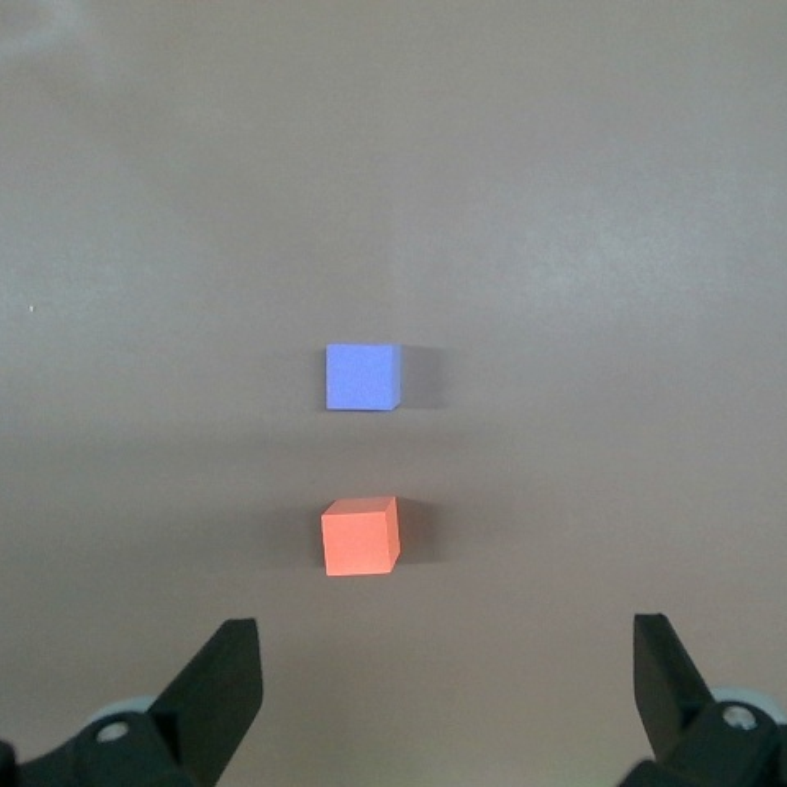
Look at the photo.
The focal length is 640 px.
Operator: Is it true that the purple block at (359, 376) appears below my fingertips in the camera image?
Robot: No.
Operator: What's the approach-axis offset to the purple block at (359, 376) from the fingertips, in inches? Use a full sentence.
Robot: The forward distance from the fingertips along the gripper's axis to the purple block at (359, 376) is 17.0 inches.
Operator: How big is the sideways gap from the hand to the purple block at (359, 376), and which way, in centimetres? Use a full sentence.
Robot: The lateral shift required before the jaws line up with the purple block at (359, 376) is 10.5 centimetres left.
